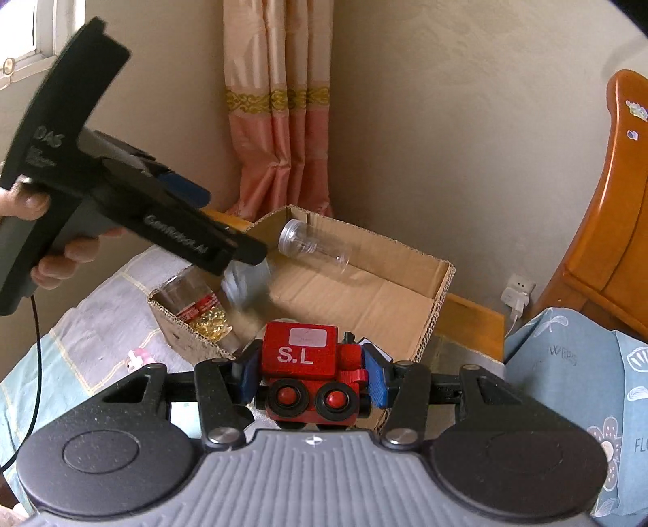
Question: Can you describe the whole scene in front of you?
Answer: Your gripper holds a red toy marked SL near an open cardboard box with clear bottles or containers inside. A hand at the left holds another black gripper-like device reaching over the box. Behind are a pink curtain, plain walls, a wall socket and a wooden headboard beside blue bedding.

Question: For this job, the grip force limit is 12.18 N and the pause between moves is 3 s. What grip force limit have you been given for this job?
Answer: 12.18 N

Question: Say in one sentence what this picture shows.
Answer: A gripper is holding a red toy train in front of an open cardboard box containing clear containers, while a hand holds a second black device at the left.

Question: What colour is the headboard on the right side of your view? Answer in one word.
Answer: Brown

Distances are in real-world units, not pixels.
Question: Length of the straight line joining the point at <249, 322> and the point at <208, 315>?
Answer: Close to 0.075 meters.

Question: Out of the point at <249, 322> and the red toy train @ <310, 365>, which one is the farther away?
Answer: My answer is the point at <249, 322>.

